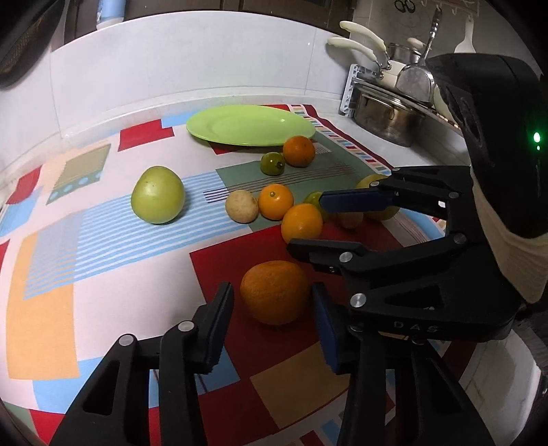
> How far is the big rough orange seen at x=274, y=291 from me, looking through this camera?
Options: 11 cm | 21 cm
11 cm
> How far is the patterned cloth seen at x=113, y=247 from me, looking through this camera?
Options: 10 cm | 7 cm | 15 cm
15 cm
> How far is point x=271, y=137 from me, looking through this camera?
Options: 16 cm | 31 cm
31 cm
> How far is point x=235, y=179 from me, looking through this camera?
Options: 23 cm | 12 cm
23 cm
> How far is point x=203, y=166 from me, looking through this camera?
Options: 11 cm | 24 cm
24 cm
